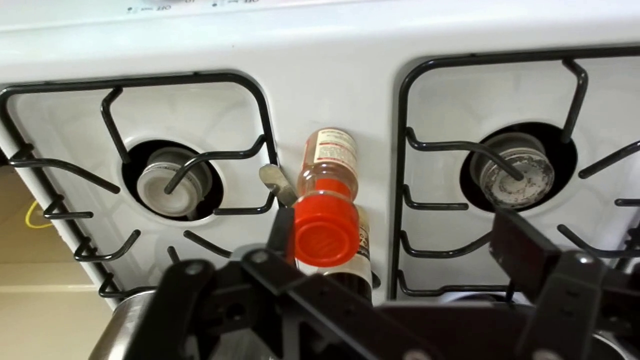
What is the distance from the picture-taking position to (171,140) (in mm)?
338

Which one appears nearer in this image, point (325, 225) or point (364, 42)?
point (325, 225)

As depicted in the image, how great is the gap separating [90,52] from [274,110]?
14.1 centimetres

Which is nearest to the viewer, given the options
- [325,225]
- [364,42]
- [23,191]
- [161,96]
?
[325,225]

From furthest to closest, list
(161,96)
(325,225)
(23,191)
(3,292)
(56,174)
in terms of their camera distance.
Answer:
(23,191)
(3,292)
(56,174)
(161,96)
(325,225)

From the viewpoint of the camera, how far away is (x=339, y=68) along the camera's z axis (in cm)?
26.6

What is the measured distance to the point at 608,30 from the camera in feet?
0.795

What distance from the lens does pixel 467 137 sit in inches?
12.25

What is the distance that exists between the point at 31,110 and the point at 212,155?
0.168 meters

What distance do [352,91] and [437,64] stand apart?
0.063m

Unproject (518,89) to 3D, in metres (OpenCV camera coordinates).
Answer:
(0.151, -0.071, 0.282)

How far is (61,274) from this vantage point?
44.69 inches

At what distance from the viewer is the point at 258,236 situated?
1.283 ft

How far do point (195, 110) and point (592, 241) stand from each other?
0.402m

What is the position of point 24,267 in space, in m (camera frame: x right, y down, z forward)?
(-0.956, 0.277, 1.180)

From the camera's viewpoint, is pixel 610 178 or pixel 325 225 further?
pixel 610 178

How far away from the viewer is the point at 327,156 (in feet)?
0.840

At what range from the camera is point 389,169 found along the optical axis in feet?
1.029

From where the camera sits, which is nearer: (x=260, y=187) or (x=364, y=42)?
(x=364, y=42)

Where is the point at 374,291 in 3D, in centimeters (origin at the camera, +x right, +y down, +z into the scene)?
(5.8, 12.2, 40.7)

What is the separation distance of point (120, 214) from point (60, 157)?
0.262ft

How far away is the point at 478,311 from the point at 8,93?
1.212 ft

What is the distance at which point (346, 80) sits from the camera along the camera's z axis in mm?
271
